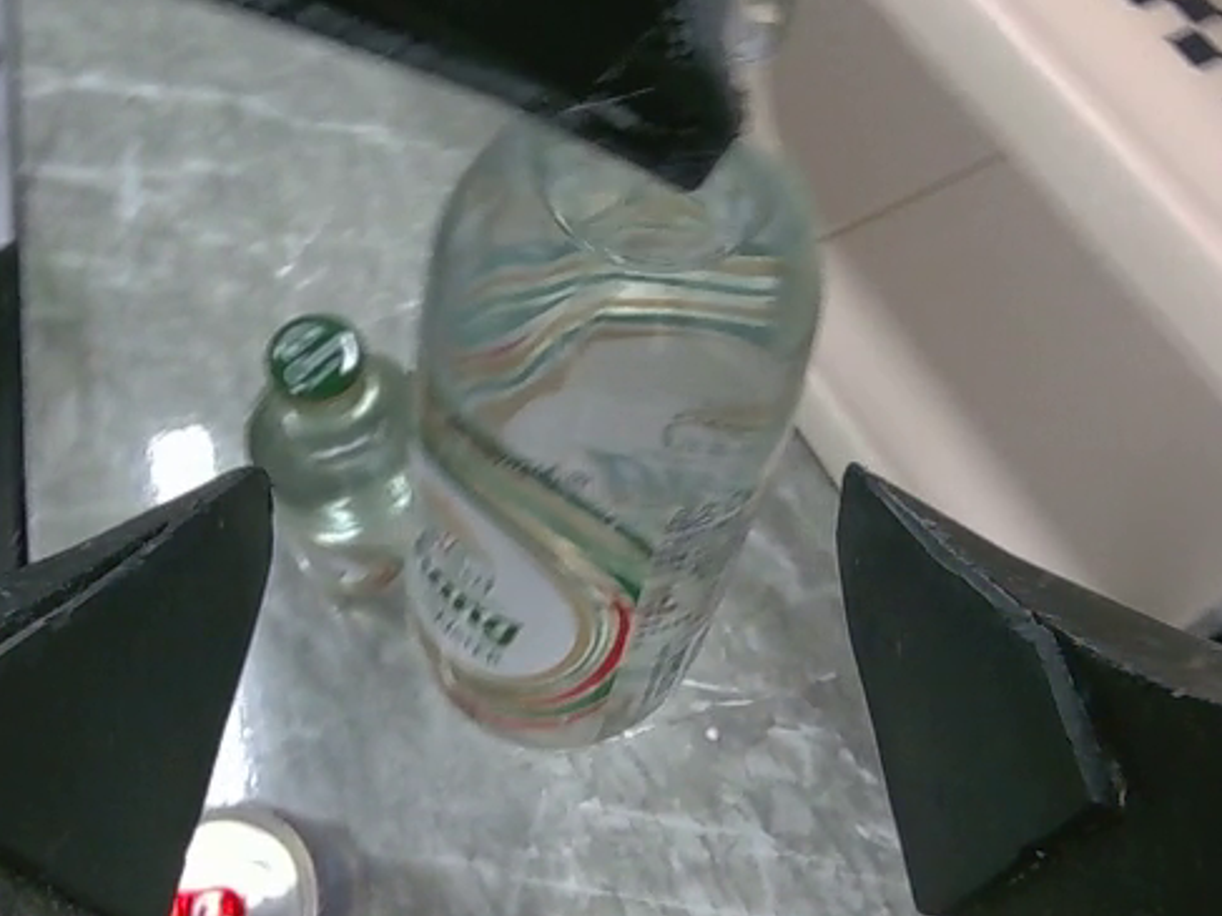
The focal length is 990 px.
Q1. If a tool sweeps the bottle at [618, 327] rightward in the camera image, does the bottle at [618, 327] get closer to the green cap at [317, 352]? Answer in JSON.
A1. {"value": "no"}

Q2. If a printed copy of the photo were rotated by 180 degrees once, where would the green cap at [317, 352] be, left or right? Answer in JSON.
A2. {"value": "right"}

